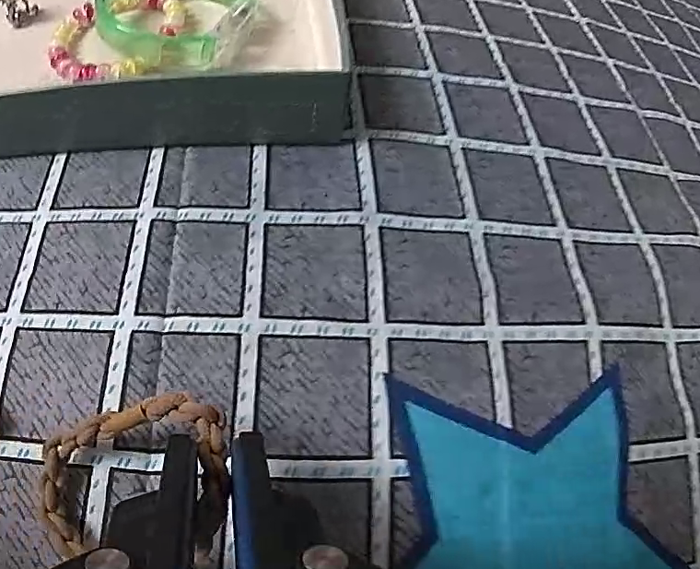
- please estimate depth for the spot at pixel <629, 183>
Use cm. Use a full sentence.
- The spot at pixel <629, 183> lies at roughly 23.4 centimetres from the camera.
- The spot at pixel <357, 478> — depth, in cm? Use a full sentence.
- The z-distance from the camera to the spot at pixel <357, 478> is 15.1 centimetres.
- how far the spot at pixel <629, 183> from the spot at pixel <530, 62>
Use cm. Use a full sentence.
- Measured in 3D, the distance from the spot at pixel <629, 183> to the spot at pixel <530, 62> is 8.3 centimetres.
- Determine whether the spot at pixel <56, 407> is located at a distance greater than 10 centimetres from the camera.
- yes
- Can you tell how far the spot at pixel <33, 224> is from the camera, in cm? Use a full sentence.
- The range from the camera to the spot at pixel <33, 224> is 17.8 centimetres.
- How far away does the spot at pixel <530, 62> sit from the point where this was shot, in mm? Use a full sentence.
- The range from the camera to the spot at pixel <530, 62> is 270 millimetres.
